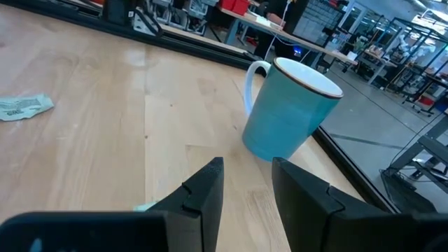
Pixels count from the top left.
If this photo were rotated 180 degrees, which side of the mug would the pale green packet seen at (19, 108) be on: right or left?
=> right
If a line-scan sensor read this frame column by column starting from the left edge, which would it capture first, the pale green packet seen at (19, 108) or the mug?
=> the pale green packet
